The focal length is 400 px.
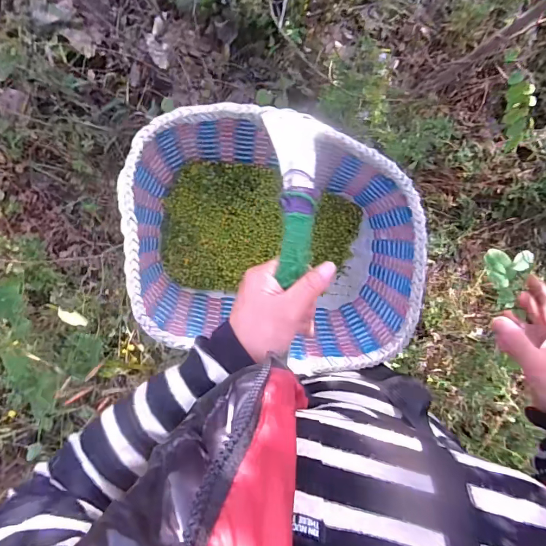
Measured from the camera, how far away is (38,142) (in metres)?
1.028

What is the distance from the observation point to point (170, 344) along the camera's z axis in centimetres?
43.0

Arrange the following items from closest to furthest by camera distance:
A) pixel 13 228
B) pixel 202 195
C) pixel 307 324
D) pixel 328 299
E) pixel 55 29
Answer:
pixel 307 324, pixel 202 195, pixel 328 299, pixel 55 29, pixel 13 228

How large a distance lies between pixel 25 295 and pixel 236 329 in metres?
0.822

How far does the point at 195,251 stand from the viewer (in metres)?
0.545

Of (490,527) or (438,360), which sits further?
(438,360)

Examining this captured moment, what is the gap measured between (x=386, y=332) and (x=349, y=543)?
13.04 inches

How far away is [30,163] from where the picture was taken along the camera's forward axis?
1.042 metres

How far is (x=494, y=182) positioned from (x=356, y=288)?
1222mm

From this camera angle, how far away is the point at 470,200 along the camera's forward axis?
1509 millimetres

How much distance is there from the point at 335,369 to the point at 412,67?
1.395 metres

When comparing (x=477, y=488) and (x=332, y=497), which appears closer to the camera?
(x=332, y=497)

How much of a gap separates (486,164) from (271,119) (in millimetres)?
1308

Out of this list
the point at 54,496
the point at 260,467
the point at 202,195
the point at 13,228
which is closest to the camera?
the point at 260,467

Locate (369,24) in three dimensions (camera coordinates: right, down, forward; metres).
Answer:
(0.340, -0.878, 1.421)

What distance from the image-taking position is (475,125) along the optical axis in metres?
1.370

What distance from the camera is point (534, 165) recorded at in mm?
1444

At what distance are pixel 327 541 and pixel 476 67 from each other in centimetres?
161.3

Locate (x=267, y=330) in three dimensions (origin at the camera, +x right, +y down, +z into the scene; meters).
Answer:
(-0.004, 0.043, 0.302)

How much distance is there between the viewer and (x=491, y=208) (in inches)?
62.14

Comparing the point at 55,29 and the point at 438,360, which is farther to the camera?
the point at 438,360

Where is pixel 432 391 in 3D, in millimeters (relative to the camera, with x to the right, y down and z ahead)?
(464, 344, 1173)

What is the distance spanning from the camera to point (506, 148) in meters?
1.432
